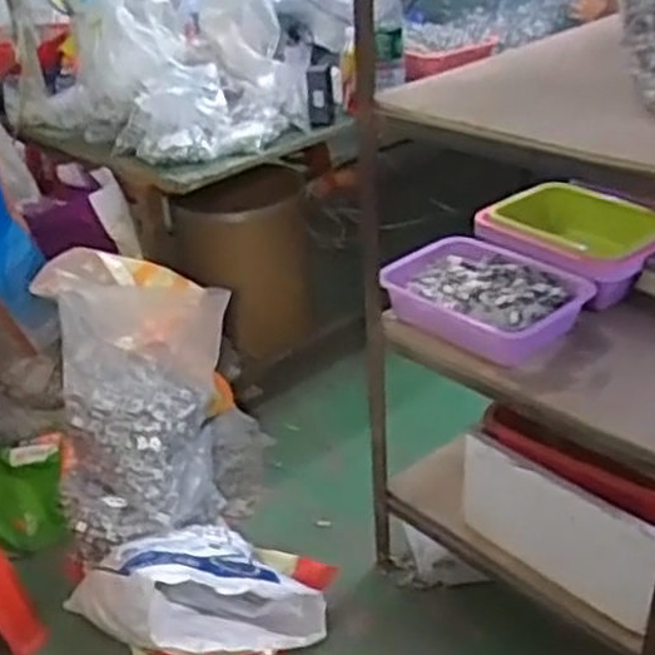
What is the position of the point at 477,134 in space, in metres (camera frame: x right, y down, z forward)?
(0.185, -0.239, 1.147)

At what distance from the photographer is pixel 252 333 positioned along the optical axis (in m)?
2.536

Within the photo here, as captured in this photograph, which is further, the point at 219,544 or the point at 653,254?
the point at 219,544

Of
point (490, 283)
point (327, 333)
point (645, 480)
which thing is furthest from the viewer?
point (327, 333)

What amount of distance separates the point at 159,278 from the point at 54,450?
0.490m

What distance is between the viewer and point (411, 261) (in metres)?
1.440

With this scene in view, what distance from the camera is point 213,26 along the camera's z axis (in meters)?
2.071

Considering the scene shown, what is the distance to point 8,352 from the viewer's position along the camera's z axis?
212.2 cm

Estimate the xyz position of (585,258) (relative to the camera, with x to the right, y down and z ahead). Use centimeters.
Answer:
(37.9, -9.9, 135.8)

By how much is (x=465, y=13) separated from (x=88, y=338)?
1291mm

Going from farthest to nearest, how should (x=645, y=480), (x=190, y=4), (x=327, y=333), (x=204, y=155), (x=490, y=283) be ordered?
(x=190, y=4), (x=327, y=333), (x=204, y=155), (x=490, y=283), (x=645, y=480)

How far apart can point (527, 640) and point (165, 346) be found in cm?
83.8

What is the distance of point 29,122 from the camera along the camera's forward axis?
2266 millimetres

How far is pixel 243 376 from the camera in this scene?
2.224 meters

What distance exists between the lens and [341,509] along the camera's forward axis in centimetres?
202.3

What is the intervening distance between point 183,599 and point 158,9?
1.211 metres

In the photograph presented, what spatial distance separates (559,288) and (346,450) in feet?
2.942

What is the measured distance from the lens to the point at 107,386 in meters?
1.702

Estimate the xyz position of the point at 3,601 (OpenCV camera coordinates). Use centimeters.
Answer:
(-60.0, 50.6, 158.1)

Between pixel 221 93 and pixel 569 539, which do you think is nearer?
pixel 569 539

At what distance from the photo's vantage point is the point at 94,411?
1.666 metres

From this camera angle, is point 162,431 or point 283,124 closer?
point 162,431

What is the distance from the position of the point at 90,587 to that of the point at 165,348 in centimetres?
49.1
